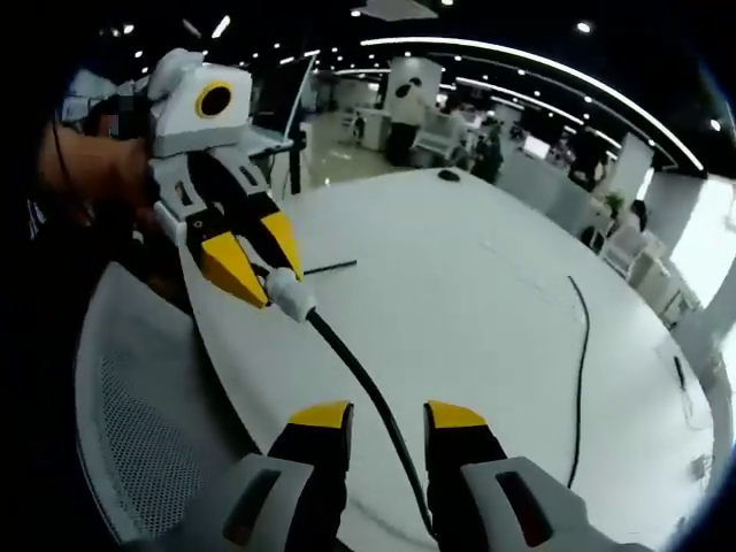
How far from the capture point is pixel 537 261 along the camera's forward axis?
563 millimetres

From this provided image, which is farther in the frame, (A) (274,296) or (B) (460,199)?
(B) (460,199)

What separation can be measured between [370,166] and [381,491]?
356.9cm

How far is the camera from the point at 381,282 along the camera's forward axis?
0.41 metres

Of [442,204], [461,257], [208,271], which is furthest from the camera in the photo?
[442,204]

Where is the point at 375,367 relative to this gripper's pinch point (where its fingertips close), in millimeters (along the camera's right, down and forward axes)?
(-8, 41, 168)

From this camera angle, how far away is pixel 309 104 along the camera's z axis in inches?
163.58

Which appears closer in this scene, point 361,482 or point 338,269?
point 361,482

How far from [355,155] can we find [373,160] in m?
0.34

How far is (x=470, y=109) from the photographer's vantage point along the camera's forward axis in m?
2.69

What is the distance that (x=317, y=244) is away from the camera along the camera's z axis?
1.493 feet

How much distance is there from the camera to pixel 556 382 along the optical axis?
11.83 inches

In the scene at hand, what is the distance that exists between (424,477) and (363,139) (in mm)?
4546

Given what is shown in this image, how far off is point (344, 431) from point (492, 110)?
417.7cm

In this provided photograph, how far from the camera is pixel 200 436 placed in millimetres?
166

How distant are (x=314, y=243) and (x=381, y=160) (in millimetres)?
3585

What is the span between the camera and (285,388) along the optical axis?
9.95 inches

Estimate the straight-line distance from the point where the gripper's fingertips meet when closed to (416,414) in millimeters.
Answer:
163

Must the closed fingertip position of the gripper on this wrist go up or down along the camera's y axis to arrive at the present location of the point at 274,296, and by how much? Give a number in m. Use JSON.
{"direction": "up", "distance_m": 0.056}

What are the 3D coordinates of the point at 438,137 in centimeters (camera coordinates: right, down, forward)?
(72.4, -178.9, 249.2)

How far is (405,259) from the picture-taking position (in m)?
0.46

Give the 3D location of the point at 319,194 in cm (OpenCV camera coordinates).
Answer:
(-16.2, -24.5, 61.5)

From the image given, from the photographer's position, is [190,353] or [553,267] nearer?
[190,353]

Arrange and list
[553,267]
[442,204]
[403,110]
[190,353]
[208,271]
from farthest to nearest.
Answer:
[403,110] → [442,204] → [553,267] → [190,353] → [208,271]

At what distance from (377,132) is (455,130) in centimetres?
165.4

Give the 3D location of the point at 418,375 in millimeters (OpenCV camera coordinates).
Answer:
(50, 115, 293)

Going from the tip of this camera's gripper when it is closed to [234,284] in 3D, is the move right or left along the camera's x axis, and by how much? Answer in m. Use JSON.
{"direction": "left", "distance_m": 0.085}
